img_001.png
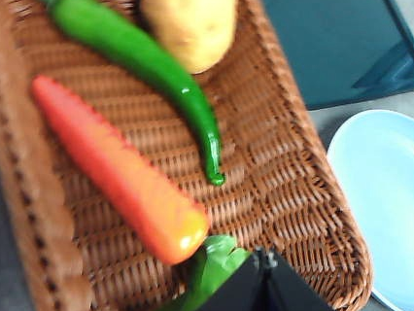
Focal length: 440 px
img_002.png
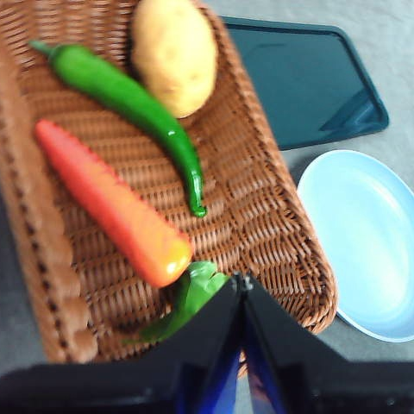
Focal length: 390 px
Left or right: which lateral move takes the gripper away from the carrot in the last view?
Right
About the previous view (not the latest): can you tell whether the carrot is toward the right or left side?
Left
